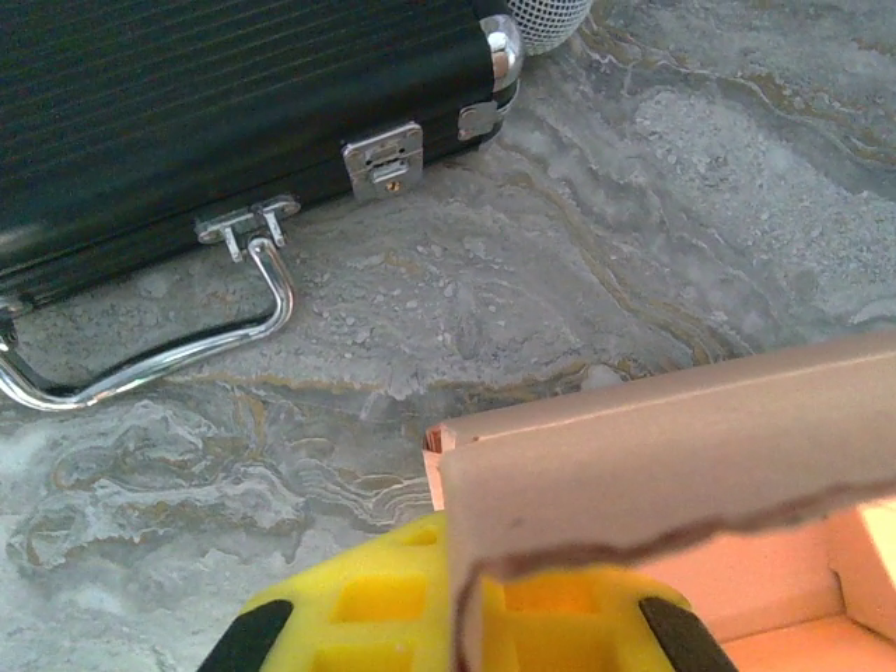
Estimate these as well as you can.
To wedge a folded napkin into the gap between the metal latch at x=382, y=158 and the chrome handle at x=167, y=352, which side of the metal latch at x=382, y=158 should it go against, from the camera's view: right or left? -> left
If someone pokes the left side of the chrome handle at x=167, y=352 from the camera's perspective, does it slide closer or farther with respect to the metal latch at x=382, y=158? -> closer
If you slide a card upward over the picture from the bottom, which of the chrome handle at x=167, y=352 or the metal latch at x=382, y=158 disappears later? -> the metal latch
